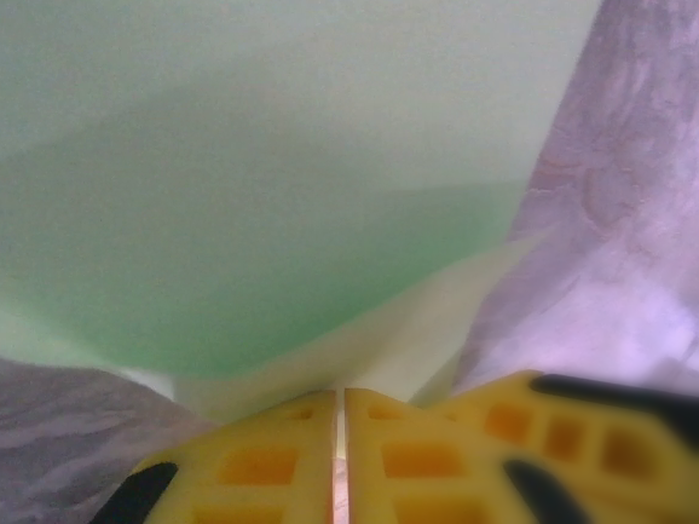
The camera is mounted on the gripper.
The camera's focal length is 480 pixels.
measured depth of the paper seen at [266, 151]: 6.0 cm
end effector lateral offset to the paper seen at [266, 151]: Left 0.9 cm
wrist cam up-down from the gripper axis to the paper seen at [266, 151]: Up 5.5 cm
